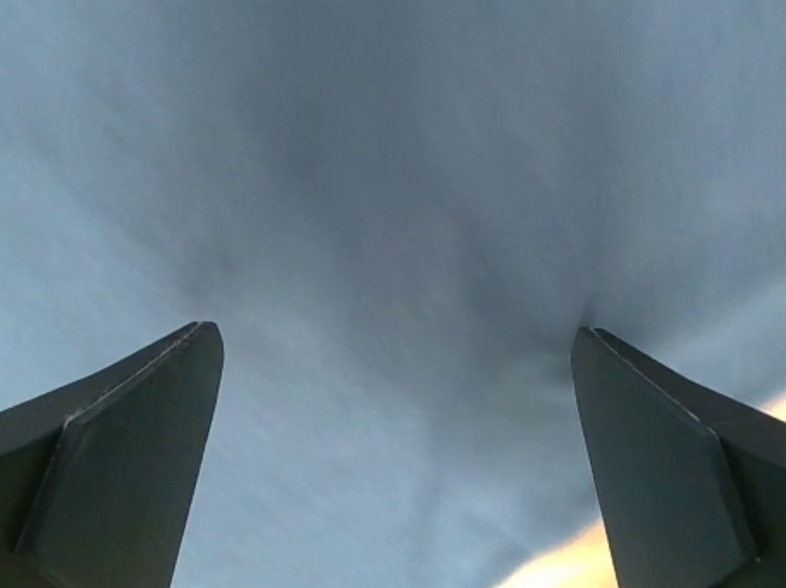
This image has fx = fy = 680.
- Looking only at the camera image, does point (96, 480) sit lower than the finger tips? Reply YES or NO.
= YES
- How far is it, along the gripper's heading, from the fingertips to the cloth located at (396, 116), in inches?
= 1.2
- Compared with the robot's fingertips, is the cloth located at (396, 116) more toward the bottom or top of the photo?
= top
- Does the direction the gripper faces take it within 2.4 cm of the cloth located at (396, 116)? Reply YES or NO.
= NO
